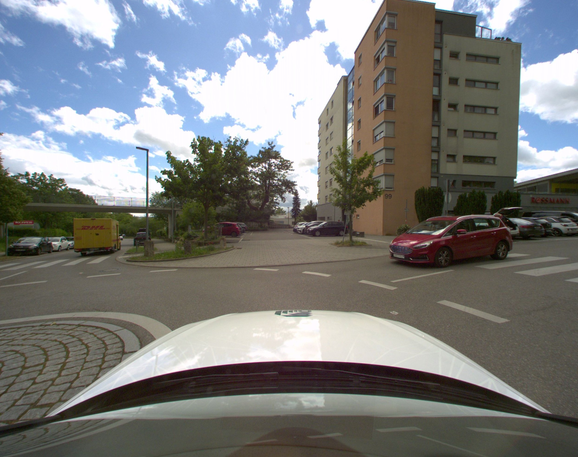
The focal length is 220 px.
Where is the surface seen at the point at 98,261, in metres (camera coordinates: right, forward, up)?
(-10.95, 12.94, -1.84)

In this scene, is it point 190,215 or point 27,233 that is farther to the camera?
point 27,233

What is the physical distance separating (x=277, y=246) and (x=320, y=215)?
3299 centimetres

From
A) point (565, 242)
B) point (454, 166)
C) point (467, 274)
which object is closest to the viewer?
point (467, 274)

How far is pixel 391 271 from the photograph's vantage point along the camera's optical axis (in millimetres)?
6887

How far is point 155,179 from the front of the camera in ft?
63.2

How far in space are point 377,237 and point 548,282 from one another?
14.9 meters

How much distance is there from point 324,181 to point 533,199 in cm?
2824

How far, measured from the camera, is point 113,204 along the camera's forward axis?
31.0 meters

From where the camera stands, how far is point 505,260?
25.6 ft

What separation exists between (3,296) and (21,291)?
1.59 ft

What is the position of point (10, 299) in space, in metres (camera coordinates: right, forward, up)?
(-6.99, 5.69, -1.76)

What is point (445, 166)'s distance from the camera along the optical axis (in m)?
23.9

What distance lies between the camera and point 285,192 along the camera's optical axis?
134 ft

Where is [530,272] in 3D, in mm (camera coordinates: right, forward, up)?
(6559, 6090, -1182)

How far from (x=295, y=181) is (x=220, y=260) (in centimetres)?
3390

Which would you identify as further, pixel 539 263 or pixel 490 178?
pixel 490 178

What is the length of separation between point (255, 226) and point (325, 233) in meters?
18.9

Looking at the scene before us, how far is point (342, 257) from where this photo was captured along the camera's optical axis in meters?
9.70

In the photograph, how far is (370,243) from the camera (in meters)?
14.9

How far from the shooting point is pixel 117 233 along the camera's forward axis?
20.1 meters

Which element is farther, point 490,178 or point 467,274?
point 490,178

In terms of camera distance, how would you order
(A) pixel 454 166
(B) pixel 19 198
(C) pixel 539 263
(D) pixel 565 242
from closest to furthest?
(C) pixel 539 263 < (D) pixel 565 242 < (B) pixel 19 198 < (A) pixel 454 166
